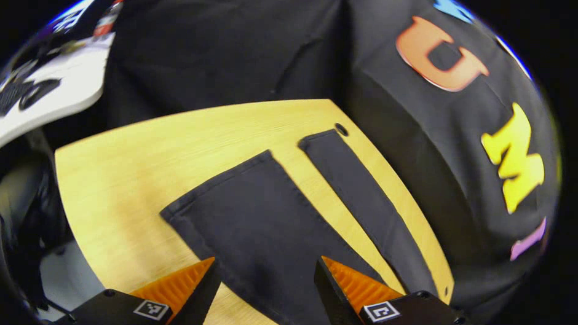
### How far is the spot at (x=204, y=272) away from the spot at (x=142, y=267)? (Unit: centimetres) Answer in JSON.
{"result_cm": 7.4}

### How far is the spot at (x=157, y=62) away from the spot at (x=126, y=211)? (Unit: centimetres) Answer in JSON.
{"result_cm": 69.8}

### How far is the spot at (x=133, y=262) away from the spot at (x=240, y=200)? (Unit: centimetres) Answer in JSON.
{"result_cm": 14.2}

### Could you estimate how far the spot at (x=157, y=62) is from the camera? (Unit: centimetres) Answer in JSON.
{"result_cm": 52.0}

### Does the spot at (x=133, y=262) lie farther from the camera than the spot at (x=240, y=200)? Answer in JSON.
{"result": false}

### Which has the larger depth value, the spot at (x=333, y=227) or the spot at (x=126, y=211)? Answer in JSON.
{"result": "spot at (x=333, y=227)"}

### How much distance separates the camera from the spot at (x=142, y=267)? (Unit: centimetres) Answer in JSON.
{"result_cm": 11.1}

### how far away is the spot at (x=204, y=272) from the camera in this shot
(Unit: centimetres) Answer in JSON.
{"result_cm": 10.2}

